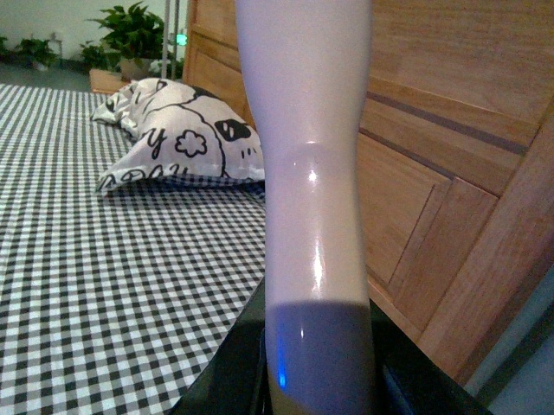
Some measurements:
**Question:** Depth to the pale glossy stick at (312, 173), please. Use a full sentence.
**Answer:** Seen from the camera, the pale glossy stick at (312, 173) lies at a depth of 7.9 cm.

**Question:** Depth to the spot at pixel (481, 148), please. Use a full sentence.
**Answer:** Seen from the camera, the spot at pixel (481, 148) lies at a depth of 43.0 cm.

**Question:** Depth to the spot at pixel (291, 322), please. Use a full sentence.
**Answer:** Seen from the camera, the spot at pixel (291, 322) lies at a depth of 7.0 cm.

**Question:** Depth to the spot at pixel (16, 341), please. Use a full sentence.
**Answer:** Seen from the camera, the spot at pixel (16, 341) lies at a depth of 38.7 cm.

**Question:** Depth to the spot at pixel (483, 24), please. Use a full sentence.
**Answer:** Seen from the camera, the spot at pixel (483, 24) lies at a depth of 42.7 cm.

**Question:** Depth to the spot at pixel (207, 337), please. Use a full sentence.
**Answer:** Seen from the camera, the spot at pixel (207, 337) lies at a depth of 45.0 cm.

